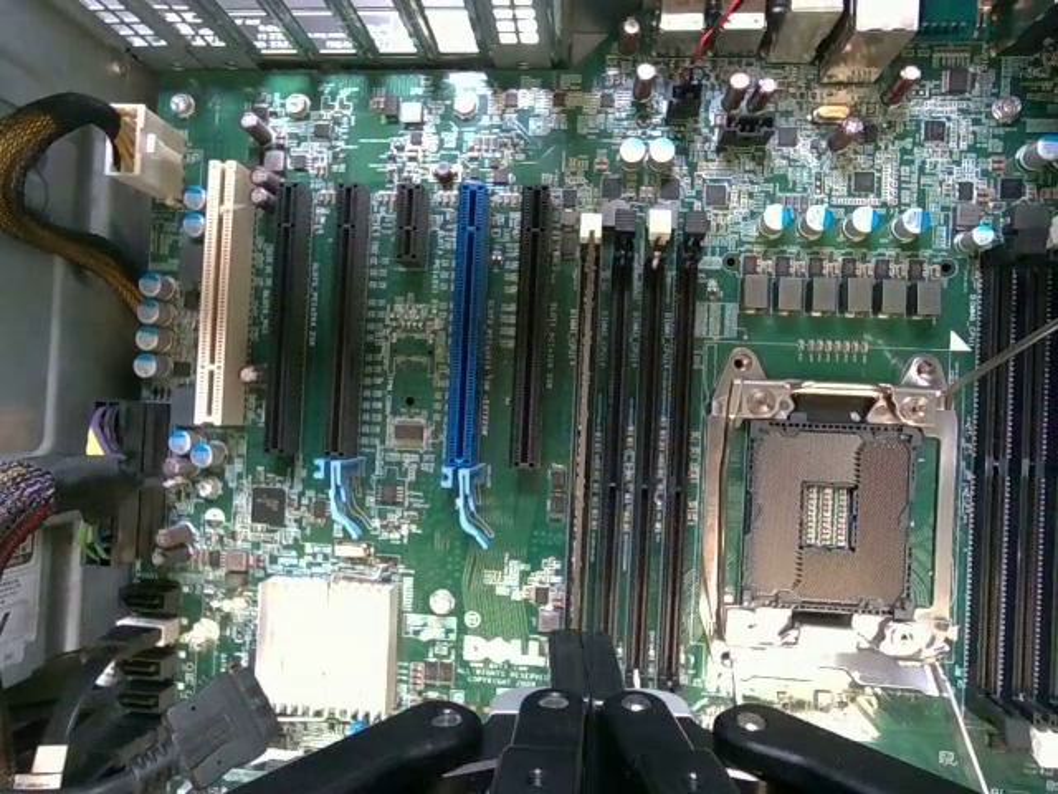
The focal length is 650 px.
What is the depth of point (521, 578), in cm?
21.3
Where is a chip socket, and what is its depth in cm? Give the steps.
Location: (829, 488)
Edge pixels: (824, 609), (835, 426)
Span in the image = √((835 − 824)² + (609 − 426)²) = 183 px
Actual span ≈ 5.8 cm
Distance = focal length × actual span ÷ span in the image = 650 × 5.8 ÷ 183 = 20.6 cm
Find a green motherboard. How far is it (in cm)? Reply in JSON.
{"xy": [483, 588], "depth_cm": 21.4}
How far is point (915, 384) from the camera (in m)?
0.202
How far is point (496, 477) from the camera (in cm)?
21.5
